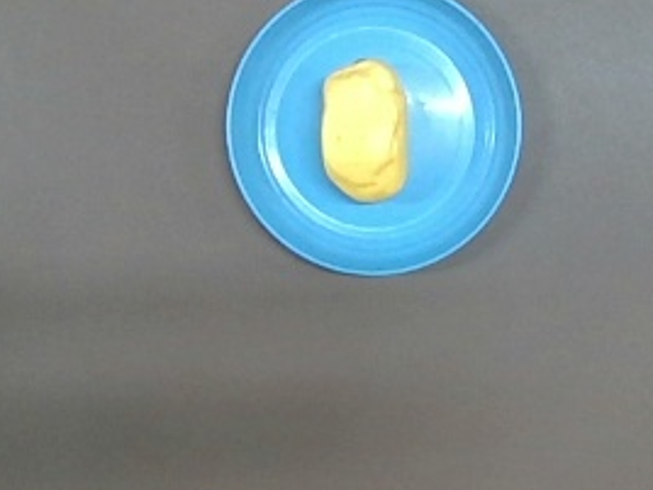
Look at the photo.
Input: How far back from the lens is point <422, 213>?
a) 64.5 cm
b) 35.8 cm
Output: a) 64.5 cm
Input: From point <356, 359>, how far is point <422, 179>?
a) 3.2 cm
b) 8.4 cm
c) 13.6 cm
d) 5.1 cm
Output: c) 13.6 cm
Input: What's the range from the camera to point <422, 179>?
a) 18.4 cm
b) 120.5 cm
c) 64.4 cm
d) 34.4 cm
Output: c) 64.4 cm
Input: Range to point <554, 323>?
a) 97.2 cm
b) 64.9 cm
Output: b) 64.9 cm
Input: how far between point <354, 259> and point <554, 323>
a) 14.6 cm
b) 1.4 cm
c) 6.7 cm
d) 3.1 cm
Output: a) 14.6 cm
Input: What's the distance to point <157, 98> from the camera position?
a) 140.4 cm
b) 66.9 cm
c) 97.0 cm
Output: b) 66.9 cm
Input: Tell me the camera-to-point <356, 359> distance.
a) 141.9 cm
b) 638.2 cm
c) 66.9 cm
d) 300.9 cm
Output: c) 66.9 cm
